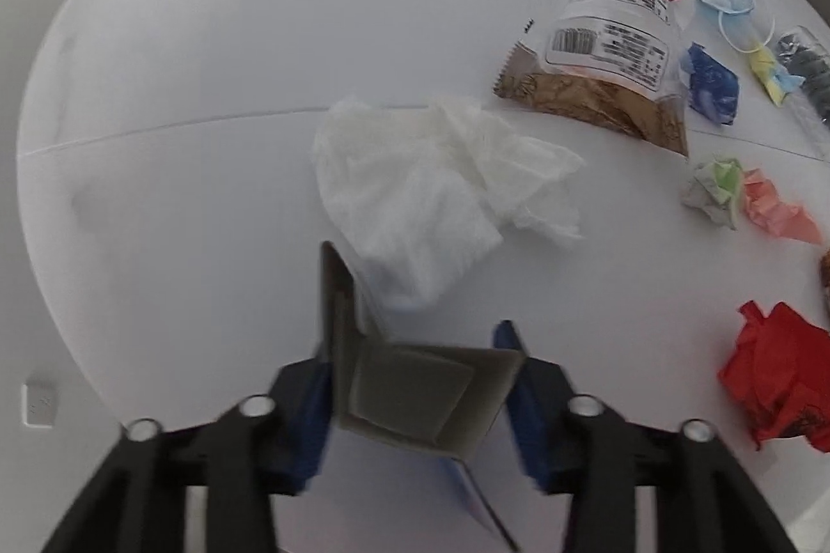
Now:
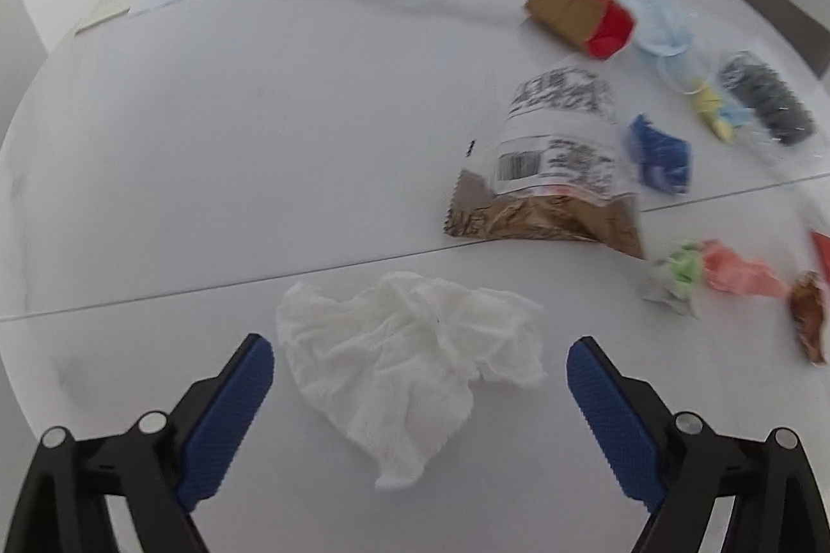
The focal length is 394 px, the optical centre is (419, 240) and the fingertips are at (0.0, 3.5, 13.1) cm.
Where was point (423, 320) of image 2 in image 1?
[466, 143]
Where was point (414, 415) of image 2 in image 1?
[439, 229]
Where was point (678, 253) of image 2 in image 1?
[721, 161]
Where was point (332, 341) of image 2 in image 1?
[368, 149]
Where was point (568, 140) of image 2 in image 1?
[624, 28]
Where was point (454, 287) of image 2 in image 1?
[502, 123]
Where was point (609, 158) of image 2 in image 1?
[661, 50]
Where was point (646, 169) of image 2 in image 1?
[695, 91]
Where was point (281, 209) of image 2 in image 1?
[334, 56]
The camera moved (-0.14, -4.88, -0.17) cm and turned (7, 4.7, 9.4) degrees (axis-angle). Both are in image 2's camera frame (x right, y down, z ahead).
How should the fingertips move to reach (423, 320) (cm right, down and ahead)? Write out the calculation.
Match in image 1: (466, 143)
Lens distortion: small
With the camera's turn undone = (466, 143) rotated by (-7, -4.7, -9.4) degrees = (421, 189)
Disparity in y = 189 - 320 = -131 px
Pixels from centre = 189 - 240 = -51 px
Depth = (focal length * move down - pixels from centre * move ahead) / disparity = (394 * (-4.88) - (-51) * (-0.17)) / (-131) = (-1922.72 - 8.67) / (-131) = -1931.39 / (-131) = 14.7 cm
Right of the camera = (x - centre x) * depth / focal length = (423 - 419) * 14.7 / 394 = 0.1 cm
Down from the camera = (y - centre y) * depth / focal length = (320 - 240) * 14.7 / 394 = 3.0 cm
Offset = (right, down, depth) - fingertips = (0.1, 3.0, 14.7) - (0.0, 3.5, 13.1) = (0.1, -0.5, 1.6) cm
Between the fingers? no
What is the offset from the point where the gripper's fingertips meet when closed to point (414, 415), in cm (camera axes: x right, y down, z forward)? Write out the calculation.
Match in image 1: (439, 229)
Lens distortion: too large to triangulate
Depth by eye: about 14.3 cm
Right of the camera: about -0.2 cm
Down from the camera: about 6.9 cm
Offset = (right, down, depth) - fingertips = (-0.2, 6.9, 14.3) - (0.0, 3.5, 13.1) = (-0.2, 3.4, 1.2) cm
Between the fingers? no
